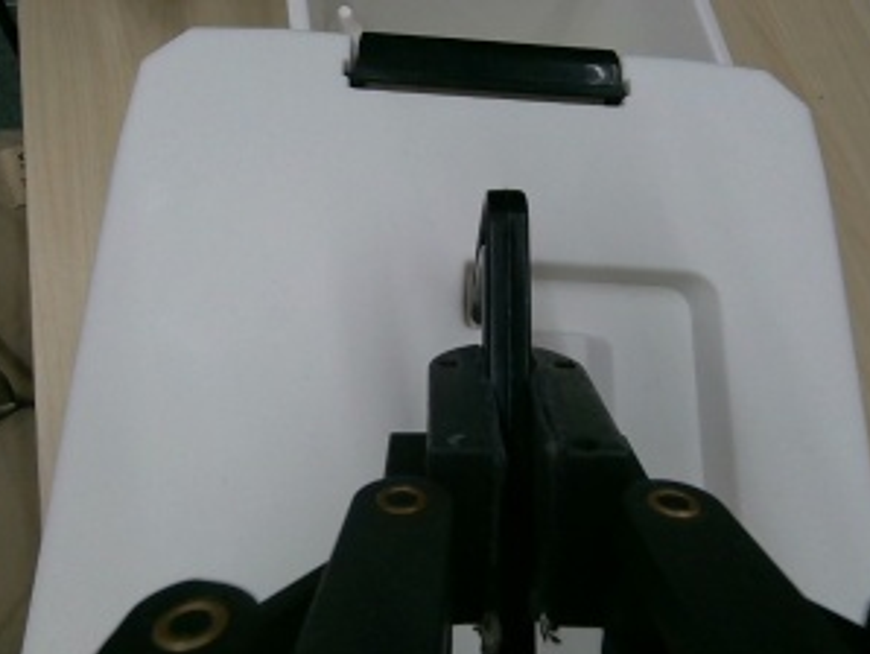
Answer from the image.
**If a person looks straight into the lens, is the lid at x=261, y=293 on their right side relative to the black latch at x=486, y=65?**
yes

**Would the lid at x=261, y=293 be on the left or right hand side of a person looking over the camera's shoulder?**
left

